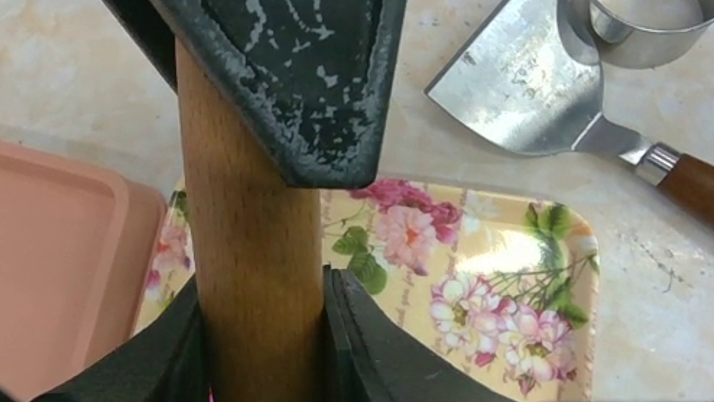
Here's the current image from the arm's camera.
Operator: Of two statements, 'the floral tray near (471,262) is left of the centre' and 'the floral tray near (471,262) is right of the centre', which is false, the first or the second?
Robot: the first
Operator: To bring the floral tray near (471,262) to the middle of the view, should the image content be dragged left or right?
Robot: left
